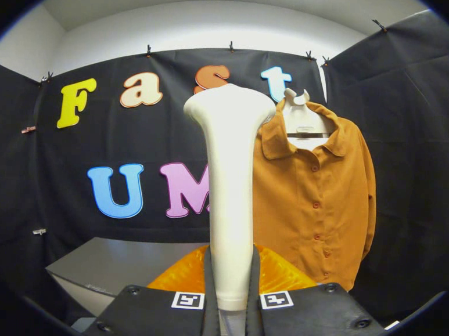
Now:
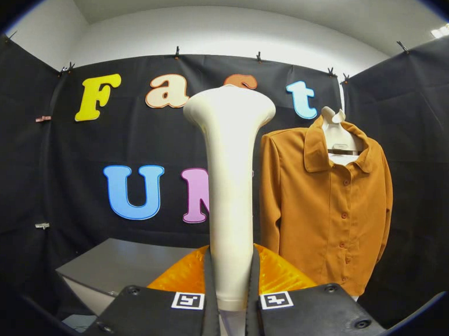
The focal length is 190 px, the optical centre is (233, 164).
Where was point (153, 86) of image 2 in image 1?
[126, 86]
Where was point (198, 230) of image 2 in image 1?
[182, 225]
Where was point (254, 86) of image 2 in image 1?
[226, 75]
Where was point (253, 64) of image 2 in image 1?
[225, 54]
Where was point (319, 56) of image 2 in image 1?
[295, 40]
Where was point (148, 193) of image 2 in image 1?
[131, 191]
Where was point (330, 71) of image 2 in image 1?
[308, 54]
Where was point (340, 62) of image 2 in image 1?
[318, 45]
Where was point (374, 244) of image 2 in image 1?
[357, 235]
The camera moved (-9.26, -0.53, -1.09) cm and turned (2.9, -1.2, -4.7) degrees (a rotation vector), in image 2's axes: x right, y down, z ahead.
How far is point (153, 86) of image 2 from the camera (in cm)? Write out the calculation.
In image 1: (126, 86)
Lens distortion: too large to triangulate
Estimated depth ≈ 89.5 cm
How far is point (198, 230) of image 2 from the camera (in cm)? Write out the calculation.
In image 1: (182, 225)
Lens distortion: too large to triangulate
Estimated depth ≈ 89.3 cm
